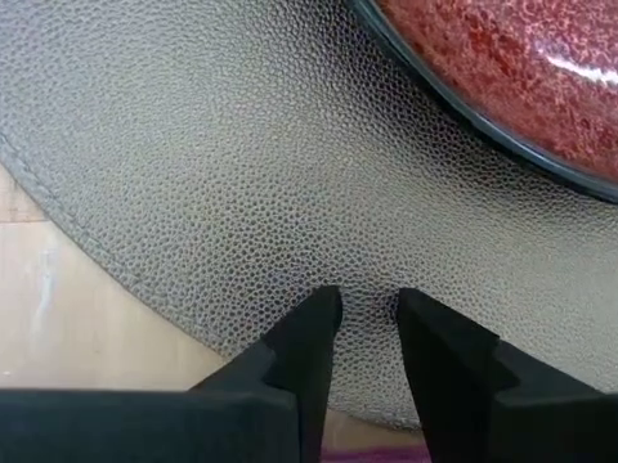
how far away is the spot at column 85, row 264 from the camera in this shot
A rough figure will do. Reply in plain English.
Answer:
Along the camera's viewing axis, the spot at column 85, row 264 is 10 centimetres out.
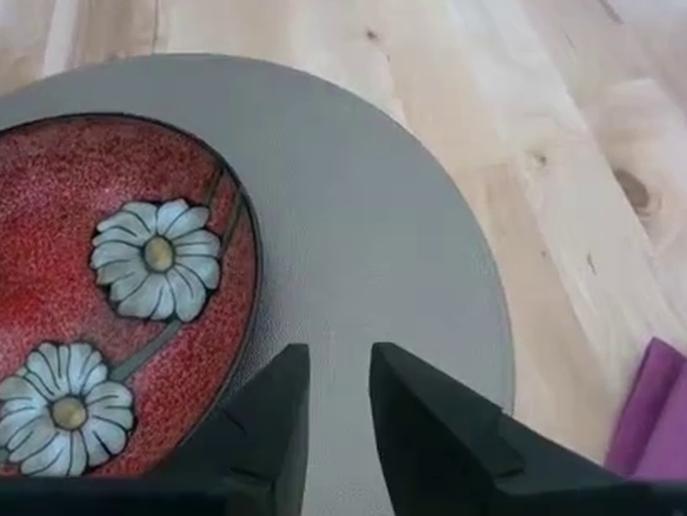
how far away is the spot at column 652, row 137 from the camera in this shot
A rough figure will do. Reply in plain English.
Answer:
Along the camera's viewing axis, the spot at column 652, row 137 is 29 centimetres out.
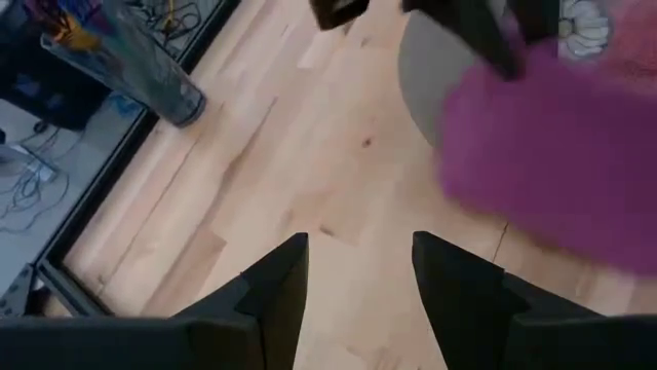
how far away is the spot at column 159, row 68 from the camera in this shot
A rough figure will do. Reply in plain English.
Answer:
Along the camera's viewing axis, the spot at column 159, row 68 is 38 centimetres out.
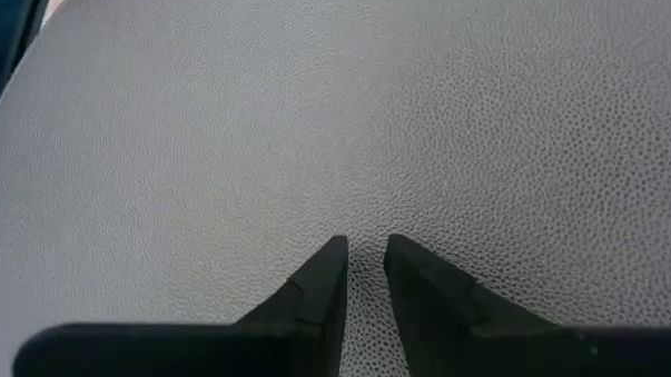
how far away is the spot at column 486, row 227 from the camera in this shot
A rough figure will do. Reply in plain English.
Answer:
Along the camera's viewing axis, the spot at column 486, row 227 is 10 centimetres out.
